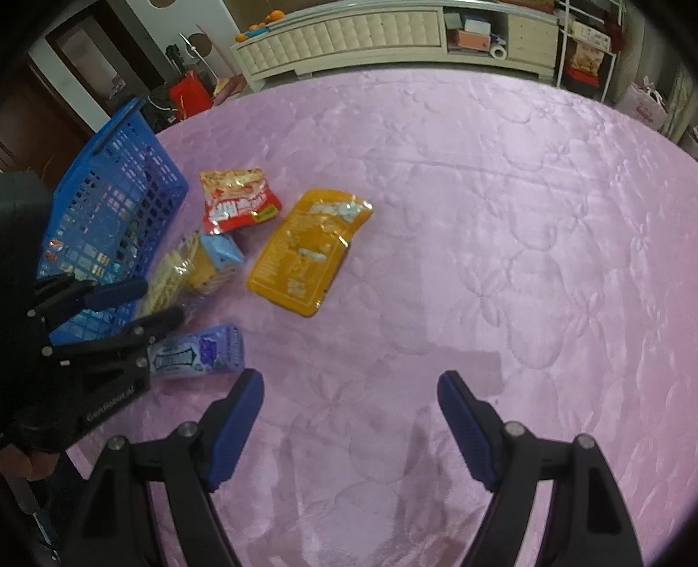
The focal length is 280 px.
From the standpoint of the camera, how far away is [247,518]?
12.0 centimetres

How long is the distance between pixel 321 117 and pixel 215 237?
0.584 feet

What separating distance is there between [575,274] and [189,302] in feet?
0.875

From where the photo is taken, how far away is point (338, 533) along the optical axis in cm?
10.8

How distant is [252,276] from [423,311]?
0.116 metres

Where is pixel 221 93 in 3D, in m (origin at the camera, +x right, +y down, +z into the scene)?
(-0.860, -1.309, 1.400)

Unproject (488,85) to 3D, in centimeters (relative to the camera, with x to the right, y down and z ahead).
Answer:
(16.0, -23.4, 23.0)

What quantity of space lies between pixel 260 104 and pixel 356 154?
21.6 cm

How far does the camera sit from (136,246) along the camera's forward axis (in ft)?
0.674

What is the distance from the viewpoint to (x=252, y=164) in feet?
0.821

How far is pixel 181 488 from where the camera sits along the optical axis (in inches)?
1.77

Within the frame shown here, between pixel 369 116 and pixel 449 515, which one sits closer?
pixel 449 515

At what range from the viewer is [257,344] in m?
0.168

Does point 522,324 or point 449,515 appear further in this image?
point 522,324

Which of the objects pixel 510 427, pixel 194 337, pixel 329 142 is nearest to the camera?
pixel 510 427

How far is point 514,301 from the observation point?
0.458ft

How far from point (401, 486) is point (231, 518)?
0.118m

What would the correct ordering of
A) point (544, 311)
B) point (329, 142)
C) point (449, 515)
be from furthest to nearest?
point (329, 142) → point (544, 311) → point (449, 515)

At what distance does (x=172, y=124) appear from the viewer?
1327 millimetres

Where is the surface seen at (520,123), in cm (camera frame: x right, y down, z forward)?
(16.4, -15.7, 19.5)

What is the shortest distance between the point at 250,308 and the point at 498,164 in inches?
8.52

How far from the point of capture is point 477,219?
166 millimetres

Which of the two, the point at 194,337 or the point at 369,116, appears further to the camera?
the point at 369,116
